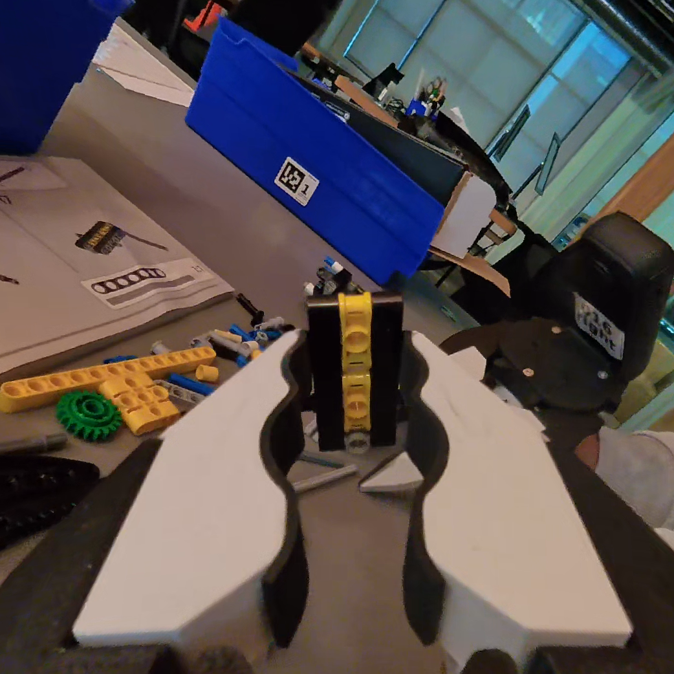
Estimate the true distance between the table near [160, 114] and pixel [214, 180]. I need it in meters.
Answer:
0.108m
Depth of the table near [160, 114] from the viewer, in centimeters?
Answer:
54.2cm
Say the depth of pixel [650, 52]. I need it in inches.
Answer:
193.2in
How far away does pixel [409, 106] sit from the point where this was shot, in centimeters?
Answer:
250.8cm
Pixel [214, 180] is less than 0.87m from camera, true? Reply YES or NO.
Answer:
YES
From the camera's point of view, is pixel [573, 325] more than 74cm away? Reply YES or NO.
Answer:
NO
